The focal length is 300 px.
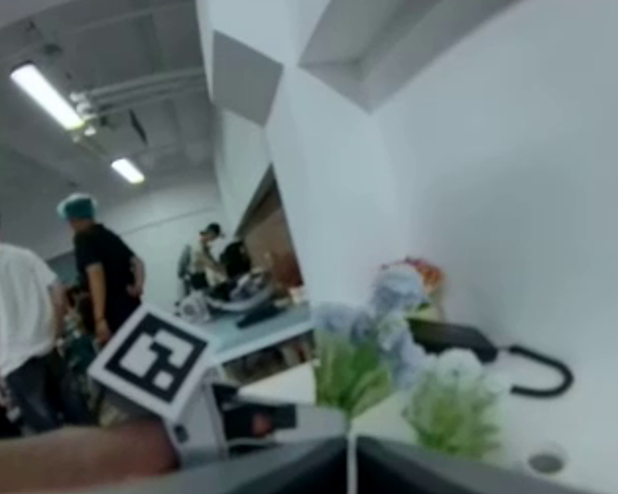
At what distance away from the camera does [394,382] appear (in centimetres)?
25.5

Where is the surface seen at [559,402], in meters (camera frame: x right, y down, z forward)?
(0.358, 0.213, 0.295)

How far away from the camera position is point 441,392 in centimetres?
31.9

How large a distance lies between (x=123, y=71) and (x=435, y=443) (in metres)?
4.009

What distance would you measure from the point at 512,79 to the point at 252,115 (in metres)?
0.860

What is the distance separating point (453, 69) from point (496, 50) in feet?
0.318

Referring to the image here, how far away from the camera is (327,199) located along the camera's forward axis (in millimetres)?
717

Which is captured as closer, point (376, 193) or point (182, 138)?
point (376, 193)

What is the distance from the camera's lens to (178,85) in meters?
2.979

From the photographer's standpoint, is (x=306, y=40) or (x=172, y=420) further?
(x=306, y=40)

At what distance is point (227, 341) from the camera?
113.1 centimetres

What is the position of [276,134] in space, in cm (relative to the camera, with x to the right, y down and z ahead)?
(-10.5, -35.3, 92.8)

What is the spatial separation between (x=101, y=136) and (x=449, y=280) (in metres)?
4.241

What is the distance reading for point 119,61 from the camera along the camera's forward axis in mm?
2674

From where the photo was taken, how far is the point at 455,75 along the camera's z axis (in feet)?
1.513

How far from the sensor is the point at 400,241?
2.493 feet

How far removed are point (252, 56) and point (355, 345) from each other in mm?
769

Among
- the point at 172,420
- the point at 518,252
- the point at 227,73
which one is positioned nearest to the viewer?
the point at 172,420

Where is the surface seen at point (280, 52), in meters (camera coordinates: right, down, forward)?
(-0.080, -0.493, 0.704)

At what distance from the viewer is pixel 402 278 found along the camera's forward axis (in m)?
0.278

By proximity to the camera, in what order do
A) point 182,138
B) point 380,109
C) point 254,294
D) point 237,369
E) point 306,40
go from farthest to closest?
point 182,138 > point 237,369 > point 254,294 > point 380,109 > point 306,40

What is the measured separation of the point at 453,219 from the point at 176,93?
3.515 meters

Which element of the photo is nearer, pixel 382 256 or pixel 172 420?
pixel 172 420
